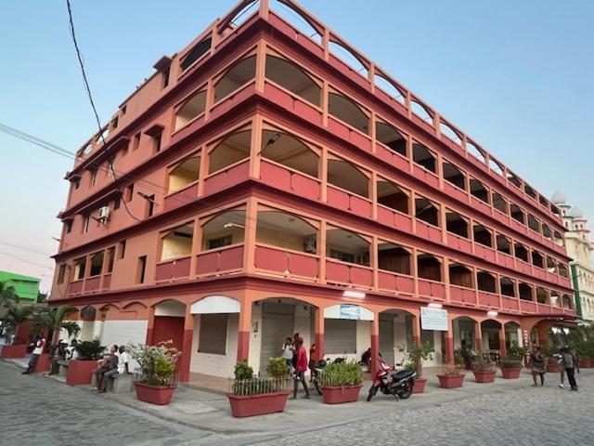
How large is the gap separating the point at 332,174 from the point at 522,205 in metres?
22.2

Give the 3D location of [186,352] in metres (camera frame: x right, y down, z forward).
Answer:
(-4.27, 4.98, 15.95)

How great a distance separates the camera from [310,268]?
52.3 feet

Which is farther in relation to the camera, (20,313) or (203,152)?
(20,313)

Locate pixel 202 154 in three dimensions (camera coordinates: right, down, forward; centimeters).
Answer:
(-407, -295, 1791)

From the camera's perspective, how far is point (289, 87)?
63.5 feet

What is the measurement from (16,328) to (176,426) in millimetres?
26893

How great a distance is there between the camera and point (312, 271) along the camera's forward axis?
52.4 feet

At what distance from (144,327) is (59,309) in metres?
4.95

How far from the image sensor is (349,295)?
1712 centimetres

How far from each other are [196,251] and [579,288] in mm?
52029

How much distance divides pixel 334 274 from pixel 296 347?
3554 millimetres

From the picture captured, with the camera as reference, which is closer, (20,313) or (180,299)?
(180,299)

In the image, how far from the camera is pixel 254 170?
14.8 m

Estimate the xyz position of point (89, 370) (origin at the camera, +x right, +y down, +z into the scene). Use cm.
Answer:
(-801, 568, 1600)

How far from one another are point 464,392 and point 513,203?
74.6 ft

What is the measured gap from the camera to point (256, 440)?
827cm

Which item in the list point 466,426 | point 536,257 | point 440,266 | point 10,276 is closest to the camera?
point 466,426

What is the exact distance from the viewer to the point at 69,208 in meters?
31.4

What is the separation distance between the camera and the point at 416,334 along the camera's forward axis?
20.4 m

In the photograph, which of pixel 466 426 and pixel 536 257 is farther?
pixel 536 257

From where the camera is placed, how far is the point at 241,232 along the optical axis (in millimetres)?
19297

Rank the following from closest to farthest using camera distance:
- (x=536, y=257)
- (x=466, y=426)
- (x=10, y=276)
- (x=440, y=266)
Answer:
(x=466, y=426) → (x=440, y=266) → (x=536, y=257) → (x=10, y=276)
